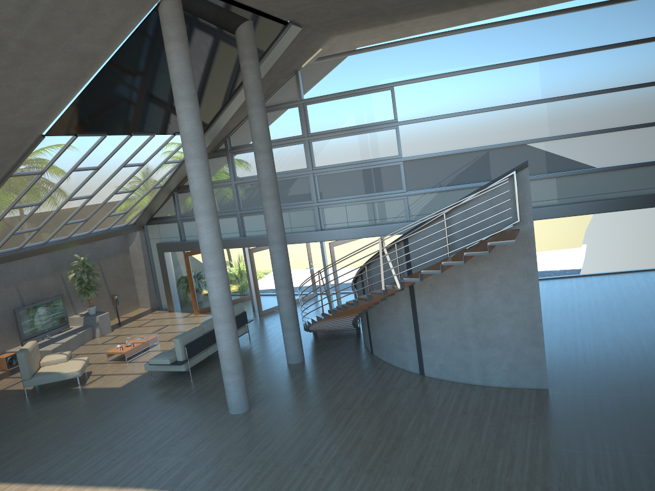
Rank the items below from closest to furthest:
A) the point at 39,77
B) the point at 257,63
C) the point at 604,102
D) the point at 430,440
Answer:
the point at 430,440 → the point at 39,77 → the point at 257,63 → the point at 604,102

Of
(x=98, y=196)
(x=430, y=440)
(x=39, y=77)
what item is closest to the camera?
(x=430, y=440)

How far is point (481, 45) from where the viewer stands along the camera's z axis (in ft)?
44.3

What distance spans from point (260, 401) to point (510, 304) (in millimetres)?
4657

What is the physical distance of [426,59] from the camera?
45.4 ft

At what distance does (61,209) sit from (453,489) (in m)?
11.1

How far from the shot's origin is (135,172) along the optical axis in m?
14.3

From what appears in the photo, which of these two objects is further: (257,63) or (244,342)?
(244,342)

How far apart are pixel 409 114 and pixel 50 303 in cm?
1110

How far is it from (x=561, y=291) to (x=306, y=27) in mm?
9011

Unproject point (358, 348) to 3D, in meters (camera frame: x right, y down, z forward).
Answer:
(0.67, 2.23, 12.26)

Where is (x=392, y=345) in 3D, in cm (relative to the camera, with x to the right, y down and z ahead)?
(125, 192, 1088)

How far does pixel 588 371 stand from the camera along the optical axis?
9.49 m

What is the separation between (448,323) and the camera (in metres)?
9.66

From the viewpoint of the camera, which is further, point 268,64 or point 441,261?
point 268,64

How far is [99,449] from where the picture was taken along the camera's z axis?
30.1 feet

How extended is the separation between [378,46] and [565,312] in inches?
304

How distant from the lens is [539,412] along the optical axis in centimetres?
832

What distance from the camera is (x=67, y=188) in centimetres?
1280

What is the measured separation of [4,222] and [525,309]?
10.9 metres

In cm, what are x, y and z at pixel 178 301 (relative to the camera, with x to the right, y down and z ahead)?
(-486, 182, 1846)

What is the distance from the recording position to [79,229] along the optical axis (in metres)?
15.6

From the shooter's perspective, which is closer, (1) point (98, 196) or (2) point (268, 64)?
(2) point (268, 64)
